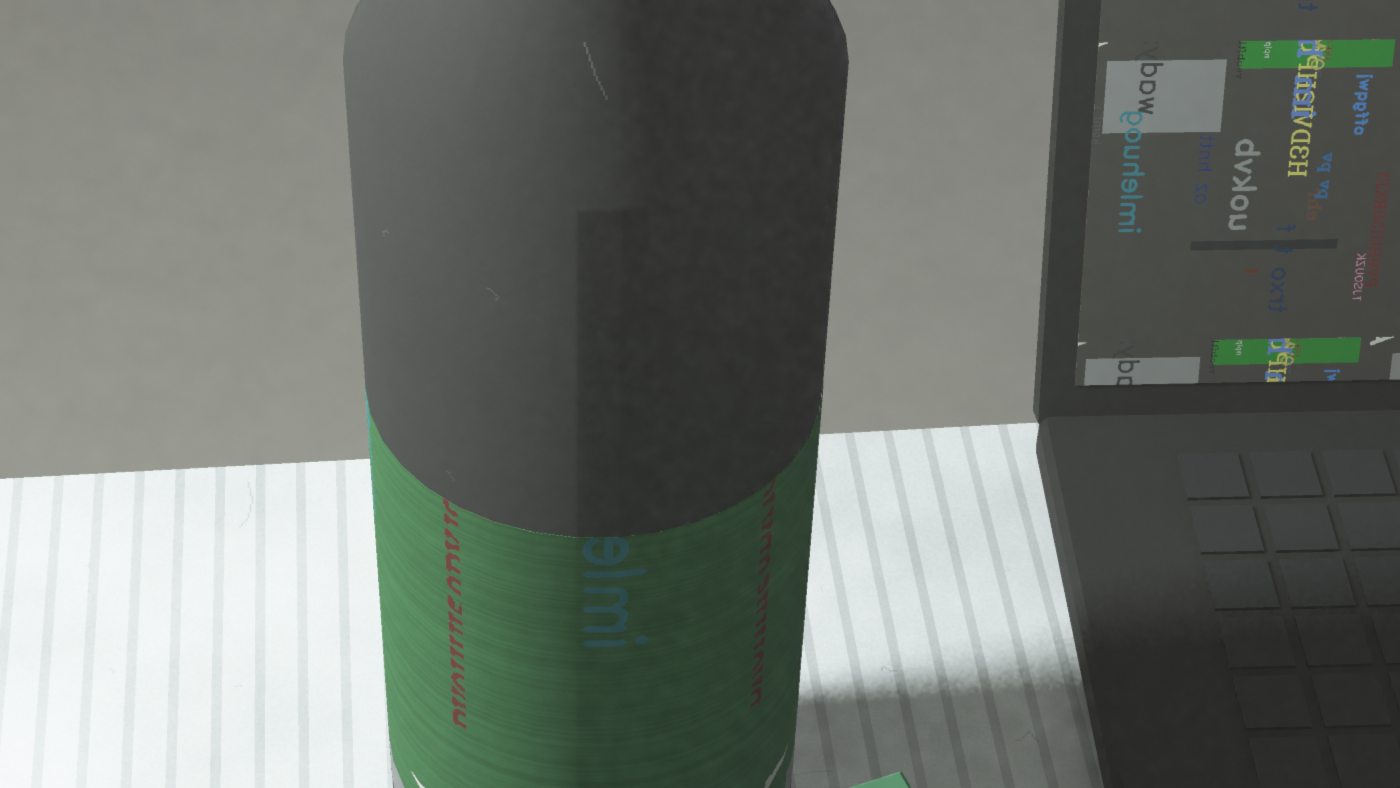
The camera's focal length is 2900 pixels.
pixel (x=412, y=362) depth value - 51.6 cm
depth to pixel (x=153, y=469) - 178.2 cm
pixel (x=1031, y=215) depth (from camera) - 198.3 cm
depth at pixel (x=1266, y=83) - 72.4 cm
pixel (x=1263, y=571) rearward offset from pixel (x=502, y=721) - 15.3 cm
